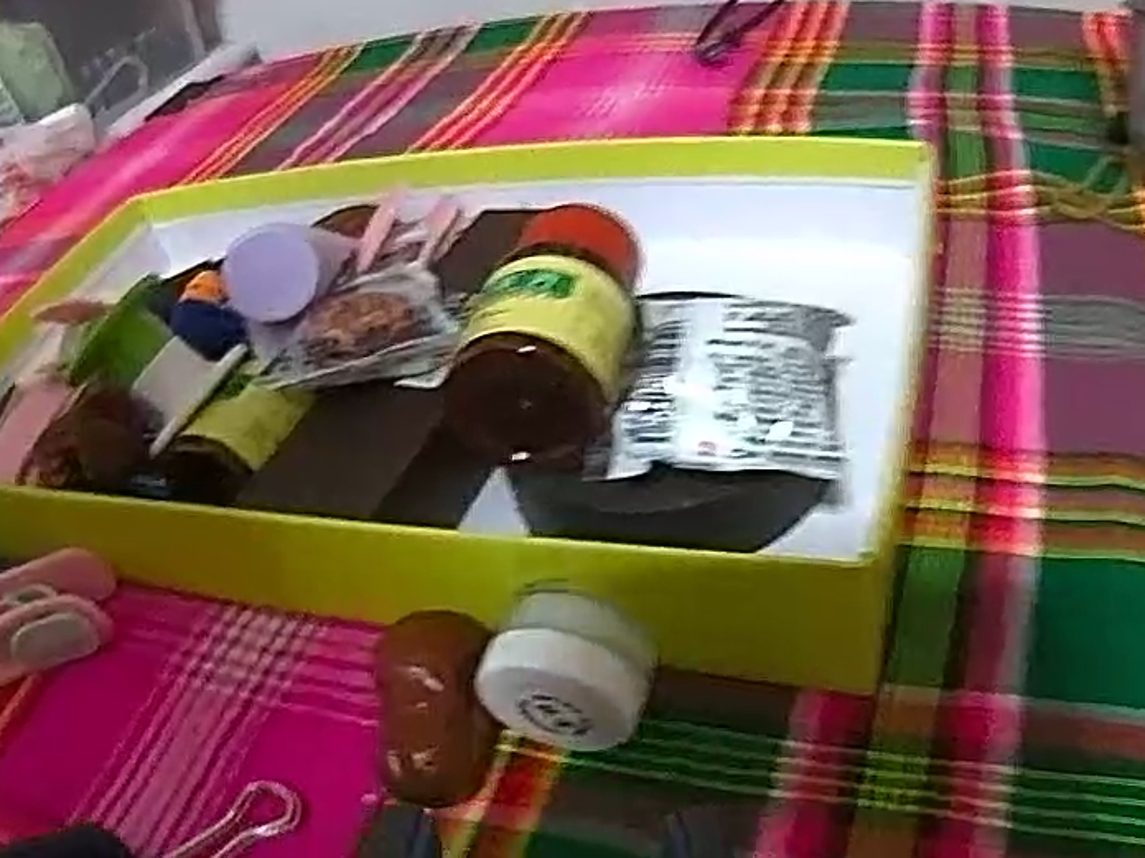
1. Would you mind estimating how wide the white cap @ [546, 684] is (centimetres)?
3 centimetres
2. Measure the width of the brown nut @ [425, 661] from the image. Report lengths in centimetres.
It's about 2 centimetres across.
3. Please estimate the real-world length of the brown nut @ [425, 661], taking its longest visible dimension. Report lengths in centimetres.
close to 3 centimetres
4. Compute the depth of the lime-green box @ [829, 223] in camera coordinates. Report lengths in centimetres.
26 centimetres.
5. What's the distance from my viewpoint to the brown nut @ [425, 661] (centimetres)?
Depth: 18 centimetres.
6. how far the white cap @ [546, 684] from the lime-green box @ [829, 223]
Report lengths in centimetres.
The distance is about 17 centimetres.
